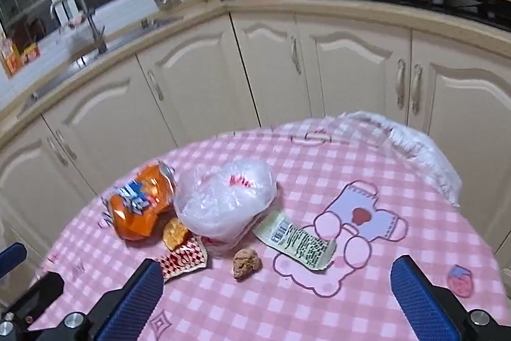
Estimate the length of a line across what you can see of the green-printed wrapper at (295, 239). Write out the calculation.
Real size: about 3.1 cm
Endpoints: (286, 255), (302, 228)
Size in pixels = sqrt((302 - 286)^2 + (255 - 228)^2) = 31 px
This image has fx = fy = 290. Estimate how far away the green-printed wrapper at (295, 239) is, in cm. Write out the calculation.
Distance from the camera = focal length * real size / size in pixels = 290 * 3.1 / 31 = 29.0 cm
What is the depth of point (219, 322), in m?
0.224
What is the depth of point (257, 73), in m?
1.180
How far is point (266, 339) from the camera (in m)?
0.207
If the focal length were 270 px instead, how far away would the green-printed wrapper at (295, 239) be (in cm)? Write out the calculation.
Distance from the camera = focal length * real size / size in pixels = 270 * 3.1 / 31 = 27.0 cm
